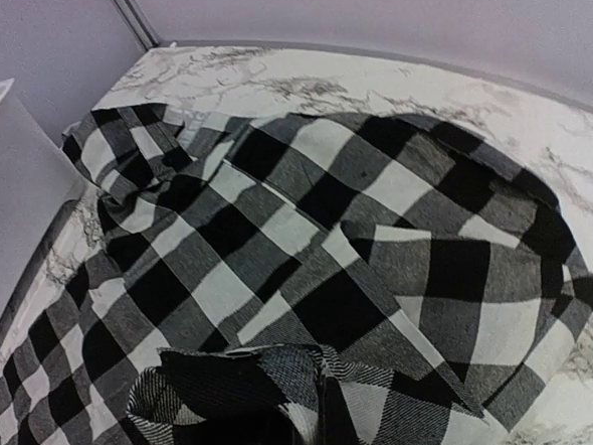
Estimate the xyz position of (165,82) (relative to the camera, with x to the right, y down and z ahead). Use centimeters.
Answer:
(-19.7, -21.1, 46.6)

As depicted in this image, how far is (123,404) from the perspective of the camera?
220 mm

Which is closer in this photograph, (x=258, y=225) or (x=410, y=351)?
(x=410, y=351)

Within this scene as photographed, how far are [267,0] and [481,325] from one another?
438mm

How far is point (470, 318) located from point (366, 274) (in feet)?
0.23

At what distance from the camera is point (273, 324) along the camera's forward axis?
20.9 centimetres

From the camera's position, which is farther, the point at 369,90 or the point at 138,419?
the point at 369,90

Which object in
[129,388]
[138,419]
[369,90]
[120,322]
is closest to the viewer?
[138,419]

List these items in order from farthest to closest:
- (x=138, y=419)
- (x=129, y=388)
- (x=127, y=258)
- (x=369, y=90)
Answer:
(x=369, y=90) → (x=127, y=258) → (x=129, y=388) → (x=138, y=419)

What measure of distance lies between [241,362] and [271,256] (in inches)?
7.29

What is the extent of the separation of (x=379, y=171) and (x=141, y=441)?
27.5 cm

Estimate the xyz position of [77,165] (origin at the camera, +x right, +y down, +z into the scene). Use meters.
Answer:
(-0.232, -0.060, 0.314)

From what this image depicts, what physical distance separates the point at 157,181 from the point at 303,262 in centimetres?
17.6

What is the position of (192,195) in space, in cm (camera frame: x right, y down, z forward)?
(-9.7, -2.5, 31.3)

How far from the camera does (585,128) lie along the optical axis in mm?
238

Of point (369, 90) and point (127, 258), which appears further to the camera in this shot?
point (369, 90)

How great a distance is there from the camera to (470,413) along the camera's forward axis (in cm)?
14.0

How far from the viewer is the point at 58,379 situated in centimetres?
25.3

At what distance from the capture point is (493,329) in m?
0.18

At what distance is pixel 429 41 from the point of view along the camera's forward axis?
1.074 feet

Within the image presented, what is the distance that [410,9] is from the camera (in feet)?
1.00

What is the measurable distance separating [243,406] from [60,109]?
2.177 ft

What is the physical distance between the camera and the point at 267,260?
261 millimetres
